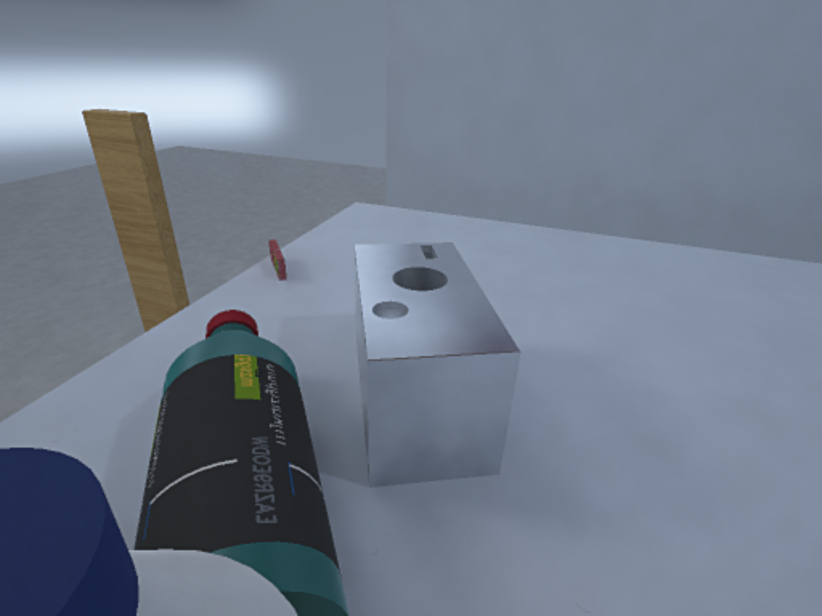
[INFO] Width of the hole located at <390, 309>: 1.8 cm
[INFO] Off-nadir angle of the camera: 61 deg
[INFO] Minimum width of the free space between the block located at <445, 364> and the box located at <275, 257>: 12.5 cm
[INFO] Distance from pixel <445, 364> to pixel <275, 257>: 27.3 cm
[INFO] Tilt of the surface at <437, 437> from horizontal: 90 deg
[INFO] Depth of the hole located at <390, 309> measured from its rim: 0.4 cm
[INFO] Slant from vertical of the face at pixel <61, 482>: 90 deg
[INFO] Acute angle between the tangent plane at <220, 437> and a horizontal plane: 1 deg
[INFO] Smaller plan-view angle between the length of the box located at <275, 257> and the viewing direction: 24 deg
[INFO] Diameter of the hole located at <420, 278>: 3.1 cm
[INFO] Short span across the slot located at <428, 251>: 0.8 cm
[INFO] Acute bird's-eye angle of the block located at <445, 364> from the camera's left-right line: 81 deg
